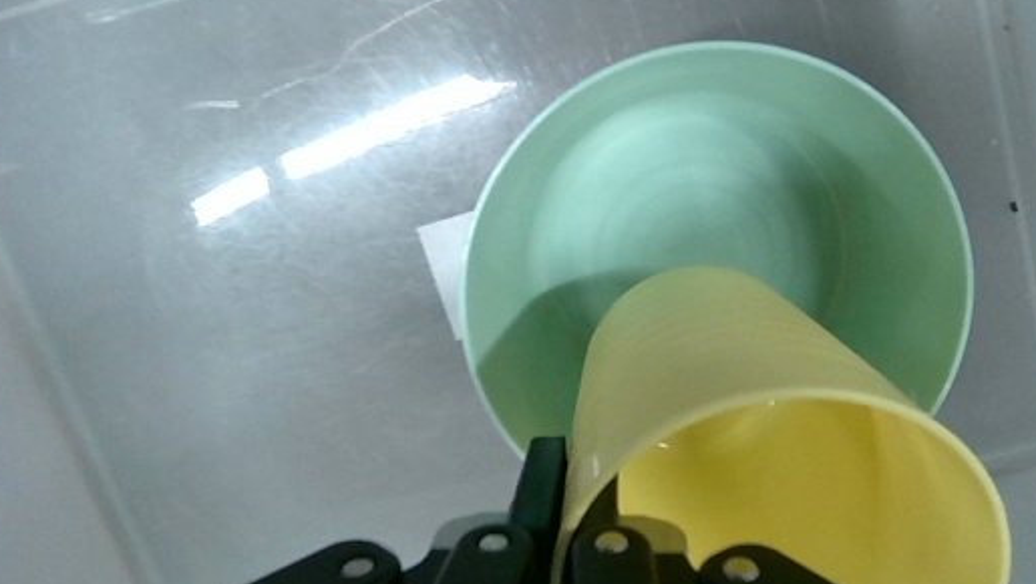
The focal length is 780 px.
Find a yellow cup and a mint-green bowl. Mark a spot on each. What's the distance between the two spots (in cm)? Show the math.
Yellow cup: at (741, 427), depth ≈ 22.2 cm
Mint-green bowl: at (755, 160), depth ≈ 21.7 cm
Gap in the image plane ≈ 7.6 cm
Depth gap = 22.2 − 21.7 = 0.5 cm
Total distance = √(gap in the image plane² + depth gap²) = √(7.6² + 0.5²) = 7.6 cm
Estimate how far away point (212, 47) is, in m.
0.21
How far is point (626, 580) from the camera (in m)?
0.10
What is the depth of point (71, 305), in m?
0.22
